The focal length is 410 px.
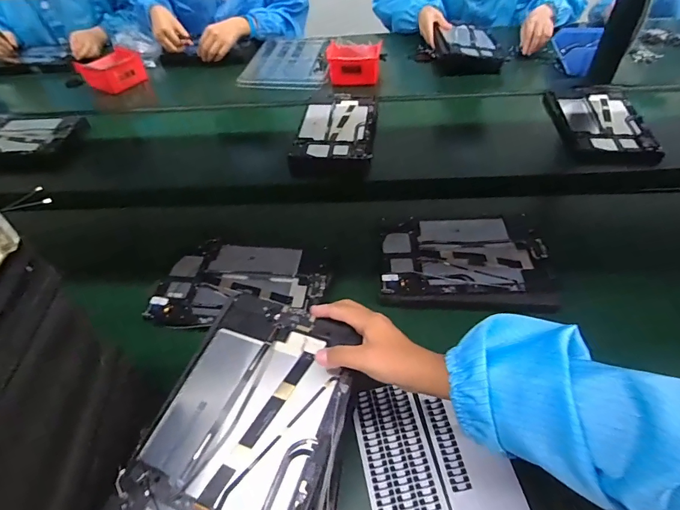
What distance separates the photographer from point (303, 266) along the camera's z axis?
60.7 cm

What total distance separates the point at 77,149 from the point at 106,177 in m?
0.36

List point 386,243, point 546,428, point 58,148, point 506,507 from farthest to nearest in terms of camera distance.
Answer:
point 58,148, point 386,243, point 506,507, point 546,428

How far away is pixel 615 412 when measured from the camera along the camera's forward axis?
26.0 cm

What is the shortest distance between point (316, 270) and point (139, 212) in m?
0.45

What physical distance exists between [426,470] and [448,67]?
0.97m

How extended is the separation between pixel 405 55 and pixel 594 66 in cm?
47.2

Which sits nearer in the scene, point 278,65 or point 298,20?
point 278,65

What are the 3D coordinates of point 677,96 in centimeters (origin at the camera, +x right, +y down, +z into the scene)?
(124.4, -58.3, 149.4)

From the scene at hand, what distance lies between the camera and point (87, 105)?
4.173 feet

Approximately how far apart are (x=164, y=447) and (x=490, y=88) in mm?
1099

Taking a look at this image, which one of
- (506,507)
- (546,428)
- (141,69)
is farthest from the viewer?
(141,69)

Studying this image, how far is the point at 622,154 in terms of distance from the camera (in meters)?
0.78

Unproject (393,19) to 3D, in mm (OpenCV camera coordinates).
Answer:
(158, -701, 1209)

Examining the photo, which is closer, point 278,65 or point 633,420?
point 633,420

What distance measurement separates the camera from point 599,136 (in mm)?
809

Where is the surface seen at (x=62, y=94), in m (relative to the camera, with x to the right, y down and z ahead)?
(-0.852, -0.493, 1.244)

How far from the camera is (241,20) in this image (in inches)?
43.50

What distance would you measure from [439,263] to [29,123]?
3.228ft

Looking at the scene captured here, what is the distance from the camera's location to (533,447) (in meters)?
0.29

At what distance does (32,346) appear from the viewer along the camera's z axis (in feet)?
0.91

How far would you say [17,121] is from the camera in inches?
37.48
